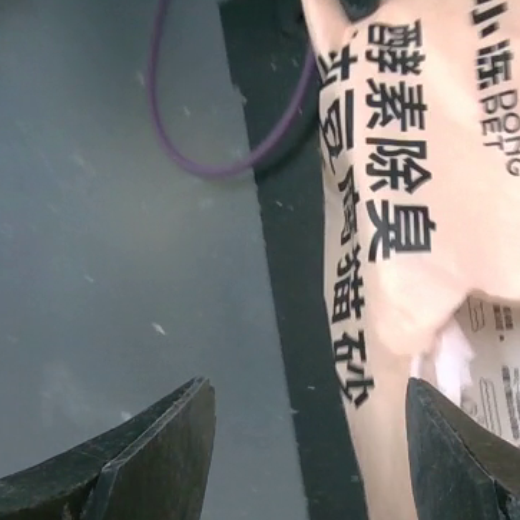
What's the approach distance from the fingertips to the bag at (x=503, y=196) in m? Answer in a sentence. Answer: Counting only the direction the gripper points, the bag at (x=503, y=196) is ahead of the jaw tips by 0.083 m.
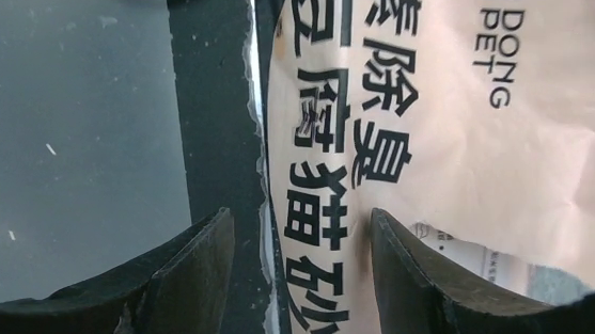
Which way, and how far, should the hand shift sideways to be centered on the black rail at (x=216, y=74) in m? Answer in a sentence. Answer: The lateral offset of the black rail at (x=216, y=74) from the gripper fingertips is 0.060 m to the left.
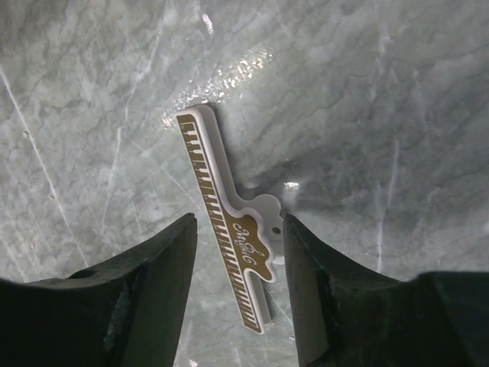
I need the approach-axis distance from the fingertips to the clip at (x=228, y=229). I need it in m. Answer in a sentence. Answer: The approach-axis offset between the TCP and the clip at (x=228, y=229) is 0.006 m.
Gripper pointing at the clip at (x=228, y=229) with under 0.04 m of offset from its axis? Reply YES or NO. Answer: YES
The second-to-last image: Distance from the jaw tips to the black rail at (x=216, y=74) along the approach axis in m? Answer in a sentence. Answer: The forward offset of the black rail at (x=216, y=74) from the gripper's fingertips along the gripper's pointing direction is 0.139 m.
